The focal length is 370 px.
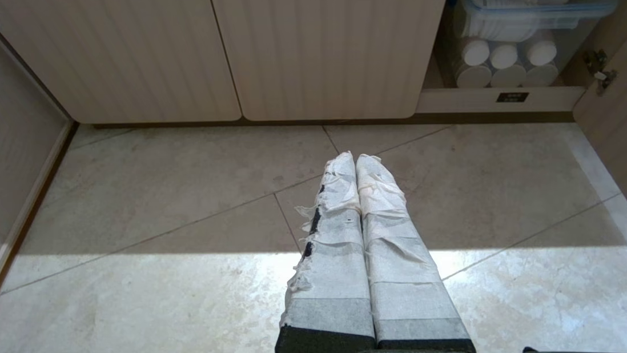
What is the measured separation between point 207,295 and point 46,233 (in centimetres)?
39.5

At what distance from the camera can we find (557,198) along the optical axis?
81.4 centimetres

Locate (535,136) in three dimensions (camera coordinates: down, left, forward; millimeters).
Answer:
(-102, -563, 923)

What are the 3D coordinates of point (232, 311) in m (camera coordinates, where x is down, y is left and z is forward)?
(0.253, 0.153, 0.691)

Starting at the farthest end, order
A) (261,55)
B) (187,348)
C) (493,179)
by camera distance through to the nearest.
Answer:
(493,179) → (261,55) → (187,348)

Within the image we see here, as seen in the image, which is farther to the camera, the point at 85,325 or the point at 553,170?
the point at 553,170

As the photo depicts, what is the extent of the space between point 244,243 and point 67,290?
0.35 metres

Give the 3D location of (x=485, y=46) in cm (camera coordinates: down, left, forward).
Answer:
(-28.3, -37.5, 80.5)

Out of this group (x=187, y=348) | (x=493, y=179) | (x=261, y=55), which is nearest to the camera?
(x=187, y=348)

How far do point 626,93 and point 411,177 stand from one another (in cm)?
45.8

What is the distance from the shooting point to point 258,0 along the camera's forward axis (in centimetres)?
65.9

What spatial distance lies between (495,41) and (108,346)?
3.209ft

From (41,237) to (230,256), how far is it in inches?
16.26

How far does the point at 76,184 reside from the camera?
879 mm

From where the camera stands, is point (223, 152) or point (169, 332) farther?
point (223, 152)

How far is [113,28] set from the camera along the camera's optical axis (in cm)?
70.6

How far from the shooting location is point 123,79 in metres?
0.81

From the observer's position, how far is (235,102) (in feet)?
2.83

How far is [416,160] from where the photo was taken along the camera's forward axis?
891 millimetres

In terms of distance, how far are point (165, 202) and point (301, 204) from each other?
1.004 feet

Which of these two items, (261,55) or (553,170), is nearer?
(261,55)

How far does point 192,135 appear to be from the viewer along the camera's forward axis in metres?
0.96

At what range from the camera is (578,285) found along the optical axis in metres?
0.70
